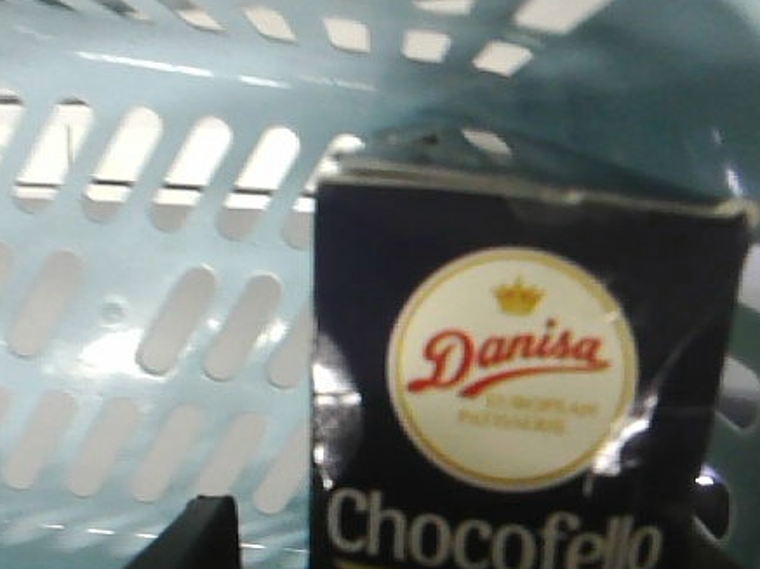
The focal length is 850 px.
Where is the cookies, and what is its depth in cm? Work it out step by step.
Location: (505, 474)
Opposite edges: (314, 474), (691, 485)
Size in the image = sqrt((691 - 314)^2 + (485 - 474)^2) = 377 px
Physical size: about 3.9 cm
Depth = focal length * physical size / size in the image = 850 * 3.9 / 377 = 8.8 cm
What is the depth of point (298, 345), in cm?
23.1
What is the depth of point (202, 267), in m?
0.226
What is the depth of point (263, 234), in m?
0.222
